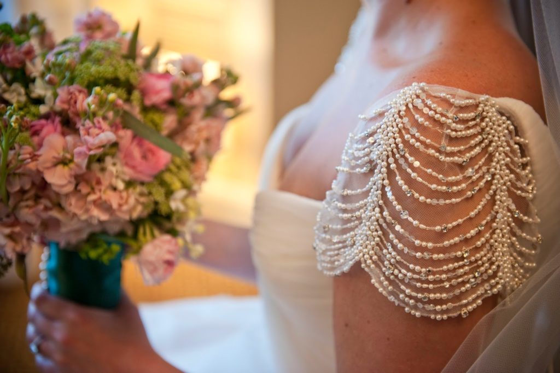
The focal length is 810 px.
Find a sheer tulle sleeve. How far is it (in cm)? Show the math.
Position in the image: (433, 203)
Opposite edges: (427, 315), (438, 87)
Span in pixels = √((438 - 427)² + (315 - 87)²) = 228 px
True span ≈ 17.0 cm
Depth = focal length × true span / span in pixels = 810 × 17.0 / 228 = 60.4 cm
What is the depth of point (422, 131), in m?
0.592
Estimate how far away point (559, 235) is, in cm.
64.6
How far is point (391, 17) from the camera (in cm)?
72.1
